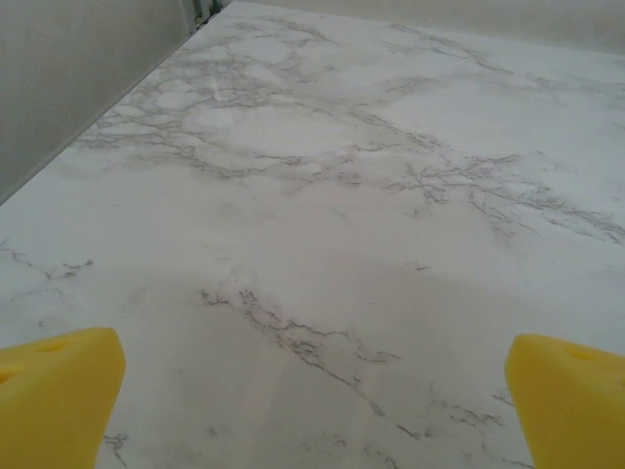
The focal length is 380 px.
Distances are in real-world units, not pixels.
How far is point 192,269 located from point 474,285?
0.467 feet

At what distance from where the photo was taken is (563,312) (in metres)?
0.18

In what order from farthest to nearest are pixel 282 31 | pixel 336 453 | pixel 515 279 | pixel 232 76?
pixel 282 31 > pixel 232 76 > pixel 515 279 > pixel 336 453

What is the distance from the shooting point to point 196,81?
30.6 cm

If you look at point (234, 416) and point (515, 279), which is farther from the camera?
point (515, 279)

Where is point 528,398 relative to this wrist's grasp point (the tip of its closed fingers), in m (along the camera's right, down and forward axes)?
(0.049, 0.008, -0.009)

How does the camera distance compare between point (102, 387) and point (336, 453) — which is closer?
point (102, 387)

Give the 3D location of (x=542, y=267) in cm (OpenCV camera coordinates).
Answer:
(12.0, 1.7, 19.5)

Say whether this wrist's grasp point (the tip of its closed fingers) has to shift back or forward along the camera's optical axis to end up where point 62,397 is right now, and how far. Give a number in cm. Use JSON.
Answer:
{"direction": "back", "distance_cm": 2.1}

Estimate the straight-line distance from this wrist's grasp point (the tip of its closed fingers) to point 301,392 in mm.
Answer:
73

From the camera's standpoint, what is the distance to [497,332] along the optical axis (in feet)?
0.57

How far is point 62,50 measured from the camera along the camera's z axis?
30.2cm

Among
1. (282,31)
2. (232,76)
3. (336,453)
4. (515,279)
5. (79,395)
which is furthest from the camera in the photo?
(282,31)

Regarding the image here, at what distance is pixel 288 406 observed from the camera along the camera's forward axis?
0.507ft

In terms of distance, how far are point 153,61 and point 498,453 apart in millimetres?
430

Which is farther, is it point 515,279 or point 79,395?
point 515,279

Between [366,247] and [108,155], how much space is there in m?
0.18

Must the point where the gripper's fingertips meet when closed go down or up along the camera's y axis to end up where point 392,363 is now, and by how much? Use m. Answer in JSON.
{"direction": "down", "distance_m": 0.027}

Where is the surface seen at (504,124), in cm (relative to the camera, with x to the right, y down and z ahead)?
(13.8, -7.8, 27.0)

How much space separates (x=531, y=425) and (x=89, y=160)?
0.27m

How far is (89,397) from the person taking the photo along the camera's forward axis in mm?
83

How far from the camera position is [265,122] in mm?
272

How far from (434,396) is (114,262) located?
0.17m

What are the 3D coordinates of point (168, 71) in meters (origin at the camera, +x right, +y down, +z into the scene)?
(-0.119, -0.135, 0.316)

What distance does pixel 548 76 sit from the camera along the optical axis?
309mm

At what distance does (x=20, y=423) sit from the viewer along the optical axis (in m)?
0.06

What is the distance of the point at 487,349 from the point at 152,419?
0.14 m
